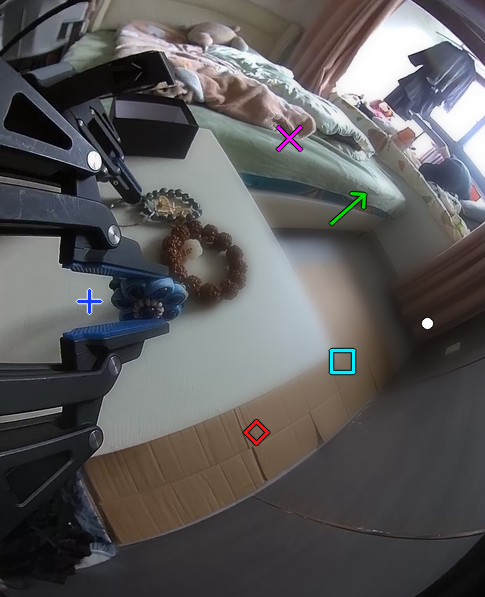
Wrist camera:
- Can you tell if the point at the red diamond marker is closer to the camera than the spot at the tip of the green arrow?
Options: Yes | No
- Yes
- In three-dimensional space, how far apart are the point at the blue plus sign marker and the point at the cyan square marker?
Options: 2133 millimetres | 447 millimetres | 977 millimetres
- 977 millimetres
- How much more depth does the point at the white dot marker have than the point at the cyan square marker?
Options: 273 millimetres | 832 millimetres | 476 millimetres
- 273 millimetres
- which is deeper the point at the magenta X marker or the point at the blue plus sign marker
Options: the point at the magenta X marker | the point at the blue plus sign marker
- the point at the magenta X marker
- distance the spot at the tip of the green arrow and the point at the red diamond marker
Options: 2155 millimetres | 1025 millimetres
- 1025 millimetres
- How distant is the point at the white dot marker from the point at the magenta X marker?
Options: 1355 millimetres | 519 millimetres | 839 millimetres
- 1355 millimetres
